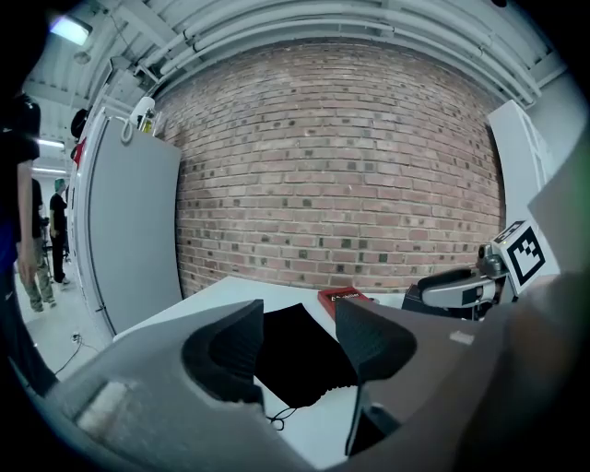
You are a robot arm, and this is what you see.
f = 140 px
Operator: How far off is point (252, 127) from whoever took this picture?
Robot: About 62.3 cm.
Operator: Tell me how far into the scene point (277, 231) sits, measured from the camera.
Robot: About 64.6 cm.
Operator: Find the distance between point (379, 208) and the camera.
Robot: About 55.5 cm.
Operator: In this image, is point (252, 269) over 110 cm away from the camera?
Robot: No.
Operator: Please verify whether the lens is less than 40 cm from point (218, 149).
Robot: No.
